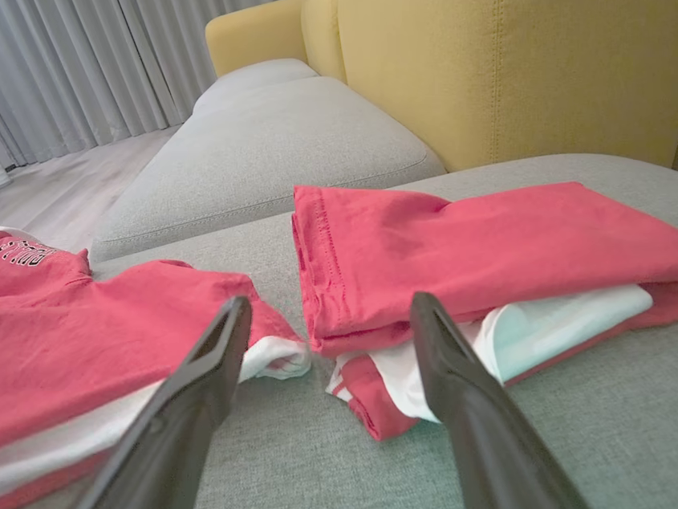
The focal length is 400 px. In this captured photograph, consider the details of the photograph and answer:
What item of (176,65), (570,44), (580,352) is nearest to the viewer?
(580,352)

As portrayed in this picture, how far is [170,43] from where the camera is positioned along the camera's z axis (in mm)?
3074

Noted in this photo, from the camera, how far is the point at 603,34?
46.5cm

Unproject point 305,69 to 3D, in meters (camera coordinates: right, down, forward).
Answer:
(-0.148, -0.805, 1.760)

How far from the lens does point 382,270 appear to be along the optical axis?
196 mm

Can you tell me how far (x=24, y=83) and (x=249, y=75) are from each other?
7.588 ft

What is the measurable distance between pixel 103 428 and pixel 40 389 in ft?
0.205

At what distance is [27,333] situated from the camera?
221 millimetres

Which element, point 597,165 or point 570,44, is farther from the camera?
point 570,44

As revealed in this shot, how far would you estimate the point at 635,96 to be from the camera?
0.508 m

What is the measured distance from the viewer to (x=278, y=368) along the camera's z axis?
0.188 m

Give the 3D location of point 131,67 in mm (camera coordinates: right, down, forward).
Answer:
(-1627, -1466, 3102)

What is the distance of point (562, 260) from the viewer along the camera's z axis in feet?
0.623

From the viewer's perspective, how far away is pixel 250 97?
1161 millimetres

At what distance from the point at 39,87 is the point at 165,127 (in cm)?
97.2

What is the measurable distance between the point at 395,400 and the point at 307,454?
0.147ft

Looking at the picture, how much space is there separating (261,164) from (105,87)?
10.788 ft

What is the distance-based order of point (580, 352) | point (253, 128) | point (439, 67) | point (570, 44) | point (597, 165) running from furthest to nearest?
point (253, 128) → point (439, 67) → point (570, 44) → point (597, 165) → point (580, 352)

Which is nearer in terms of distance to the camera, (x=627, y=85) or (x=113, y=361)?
(x=113, y=361)

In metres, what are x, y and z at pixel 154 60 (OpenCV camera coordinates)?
(-1.449, -1.520, 3.111)

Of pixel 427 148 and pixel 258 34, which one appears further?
pixel 258 34

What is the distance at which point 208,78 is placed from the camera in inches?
127.06

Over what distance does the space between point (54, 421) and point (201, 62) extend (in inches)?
139.33
